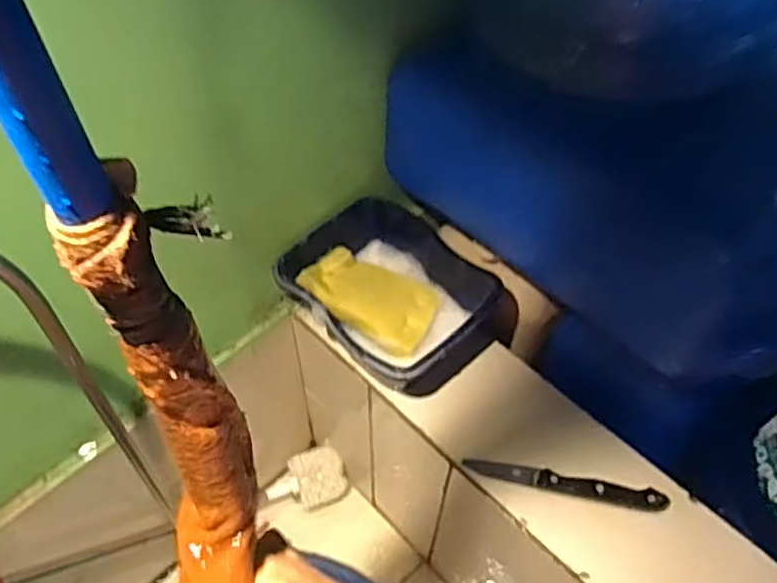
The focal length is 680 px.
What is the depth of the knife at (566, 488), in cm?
62.3
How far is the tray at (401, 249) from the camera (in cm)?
72.9
